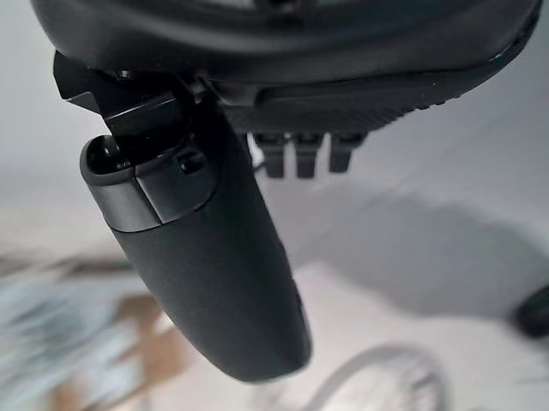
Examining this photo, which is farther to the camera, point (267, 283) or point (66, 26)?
point (267, 283)

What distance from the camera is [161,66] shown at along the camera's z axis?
5.2 centimetres

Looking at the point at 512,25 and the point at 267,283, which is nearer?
the point at 512,25

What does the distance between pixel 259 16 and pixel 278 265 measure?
5.7cm

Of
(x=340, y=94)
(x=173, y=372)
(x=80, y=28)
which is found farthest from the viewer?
(x=173, y=372)

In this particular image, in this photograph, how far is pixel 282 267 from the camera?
7.6 centimetres

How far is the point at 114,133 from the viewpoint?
0.054m

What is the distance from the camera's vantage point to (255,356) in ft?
0.256

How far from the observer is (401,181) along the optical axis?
1.818ft

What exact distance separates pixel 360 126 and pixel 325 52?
0.165 ft

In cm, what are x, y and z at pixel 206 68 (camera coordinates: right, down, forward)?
(-1.4, -2.9, 5.2)

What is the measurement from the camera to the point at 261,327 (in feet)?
0.244

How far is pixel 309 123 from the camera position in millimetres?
91

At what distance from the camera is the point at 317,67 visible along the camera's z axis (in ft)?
0.164

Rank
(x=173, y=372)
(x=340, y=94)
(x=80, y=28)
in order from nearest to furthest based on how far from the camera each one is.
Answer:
1. (x=80, y=28)
2. (x=340, y=94)
3. (x=173, y=372)

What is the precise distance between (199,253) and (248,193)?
0.76 inches

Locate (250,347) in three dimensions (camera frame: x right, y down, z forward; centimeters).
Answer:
(-0.7, 4.0, 7.7)

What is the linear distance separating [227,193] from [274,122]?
40mm

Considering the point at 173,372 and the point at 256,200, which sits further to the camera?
the point at 173,372

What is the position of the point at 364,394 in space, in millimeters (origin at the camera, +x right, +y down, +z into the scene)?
(210, 415, 594)

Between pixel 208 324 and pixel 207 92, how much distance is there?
6.2cm

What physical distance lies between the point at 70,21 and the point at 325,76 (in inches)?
1.78

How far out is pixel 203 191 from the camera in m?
0.057
